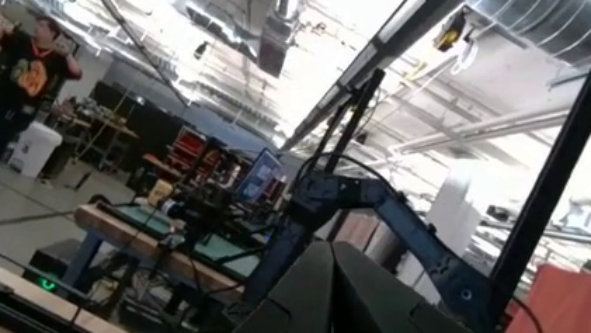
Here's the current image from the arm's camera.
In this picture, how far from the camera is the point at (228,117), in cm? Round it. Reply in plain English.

The estimated depth of the point at (228,117) from the camera is 539 cm.

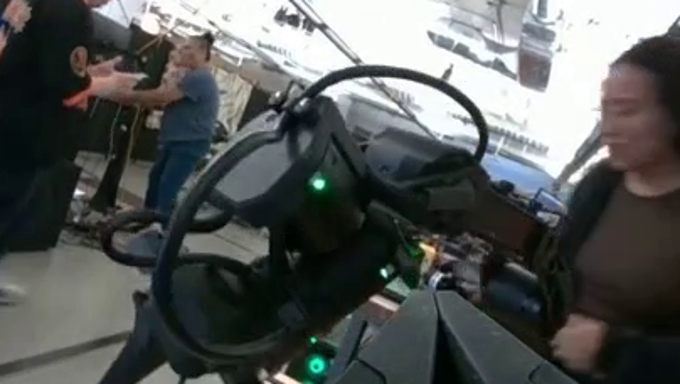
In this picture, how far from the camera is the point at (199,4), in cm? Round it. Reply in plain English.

The estimated depth of the point at (199,4) from the camera is 542 cm.

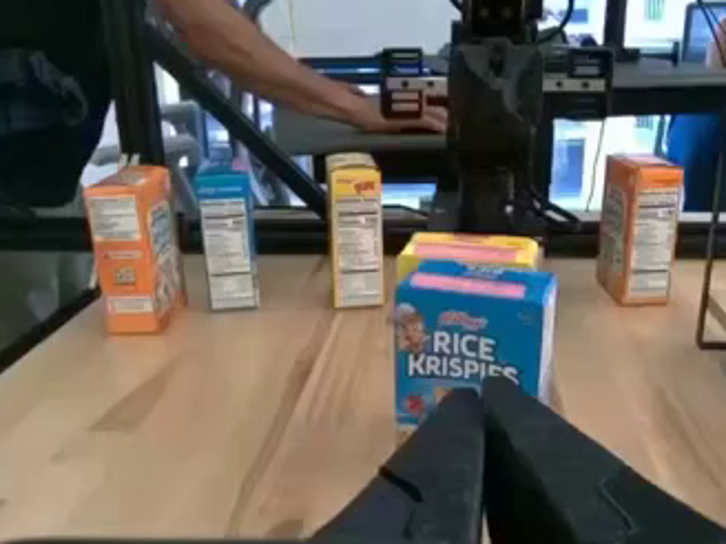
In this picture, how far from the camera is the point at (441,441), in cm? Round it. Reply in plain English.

The estimated depth of the point at (441,441) from the camera is 8 cm.

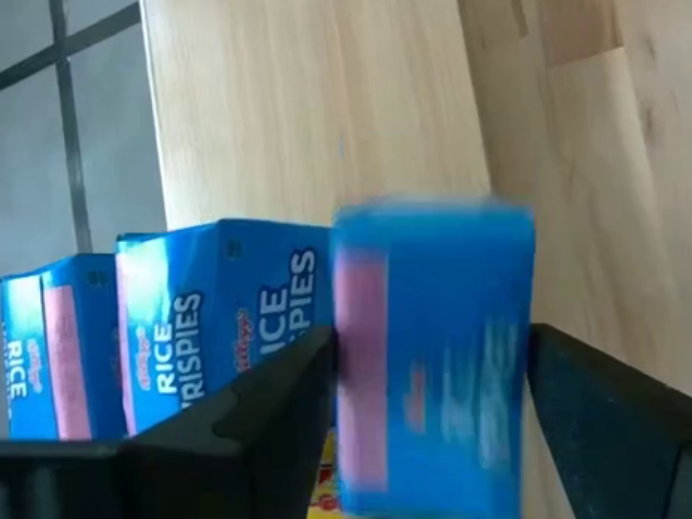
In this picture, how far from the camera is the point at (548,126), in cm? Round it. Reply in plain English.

The estimated depth of the point at (548,126) from the camera is 25 cm.

